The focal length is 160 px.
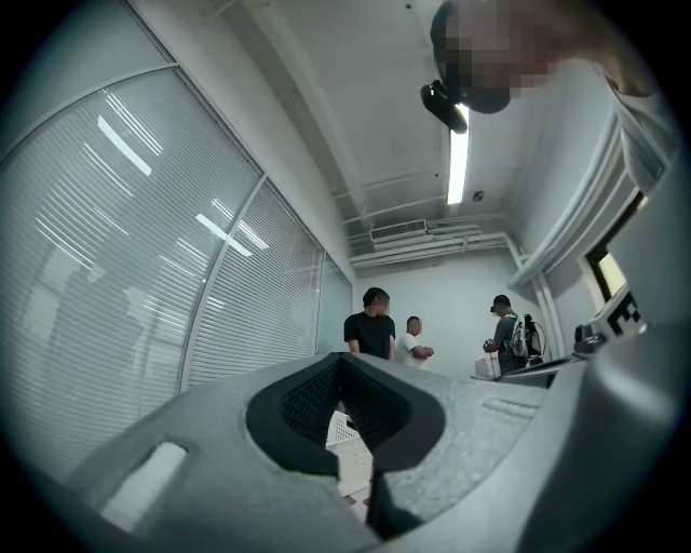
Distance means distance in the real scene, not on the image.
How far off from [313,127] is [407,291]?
9.365 ft

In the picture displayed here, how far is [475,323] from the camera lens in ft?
6.945

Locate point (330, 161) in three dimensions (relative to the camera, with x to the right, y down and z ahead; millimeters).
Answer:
(-179, -1648, 2070)

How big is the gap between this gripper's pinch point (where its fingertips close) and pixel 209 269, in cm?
88.1

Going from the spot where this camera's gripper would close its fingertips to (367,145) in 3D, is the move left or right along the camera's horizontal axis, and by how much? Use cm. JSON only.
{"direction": "right", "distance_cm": 30.7}

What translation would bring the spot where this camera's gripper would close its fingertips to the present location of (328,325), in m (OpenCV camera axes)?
(-0.171, 0.511, 1.666)

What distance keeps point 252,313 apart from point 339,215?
2.319 meters

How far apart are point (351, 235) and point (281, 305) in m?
2.307

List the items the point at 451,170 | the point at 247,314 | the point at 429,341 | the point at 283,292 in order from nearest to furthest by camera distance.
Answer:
1. the point at 247,314
2. the point at 283,292
3. the point at 451,170
4. the point at 429,341

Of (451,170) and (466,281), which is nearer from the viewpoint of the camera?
(451,170)

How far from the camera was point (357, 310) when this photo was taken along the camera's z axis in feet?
9.008

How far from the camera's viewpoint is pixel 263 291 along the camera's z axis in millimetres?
1011

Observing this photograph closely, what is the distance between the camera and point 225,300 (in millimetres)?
735

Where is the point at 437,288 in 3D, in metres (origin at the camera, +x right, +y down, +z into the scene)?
(1.619, 0.232, 2.562)

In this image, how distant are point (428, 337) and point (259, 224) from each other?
2657 mm

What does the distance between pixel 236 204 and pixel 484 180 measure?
3267 mm

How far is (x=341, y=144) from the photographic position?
5.533 ft

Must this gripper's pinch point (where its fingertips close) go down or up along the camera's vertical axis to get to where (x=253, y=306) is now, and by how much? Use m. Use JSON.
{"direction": "down", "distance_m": 0.133}

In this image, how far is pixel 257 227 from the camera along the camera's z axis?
1.031 metres

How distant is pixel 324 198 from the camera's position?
223.7cm

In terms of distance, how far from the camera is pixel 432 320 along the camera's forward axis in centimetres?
238.7

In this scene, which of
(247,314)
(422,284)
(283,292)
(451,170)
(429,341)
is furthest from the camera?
(422,284)

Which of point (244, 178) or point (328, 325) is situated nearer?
point (244, 178)

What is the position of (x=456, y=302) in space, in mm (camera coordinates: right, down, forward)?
(1861, 455, 2360)

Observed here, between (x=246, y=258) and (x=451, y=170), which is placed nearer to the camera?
(x=246, y=258)

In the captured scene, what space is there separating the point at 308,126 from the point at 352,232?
1.962 m

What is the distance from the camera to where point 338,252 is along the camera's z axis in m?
2.412
